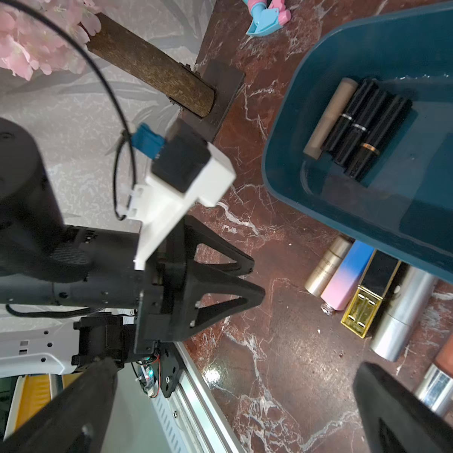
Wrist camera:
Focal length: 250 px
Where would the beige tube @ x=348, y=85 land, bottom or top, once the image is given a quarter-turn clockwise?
bottom
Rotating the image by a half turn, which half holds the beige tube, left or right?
left
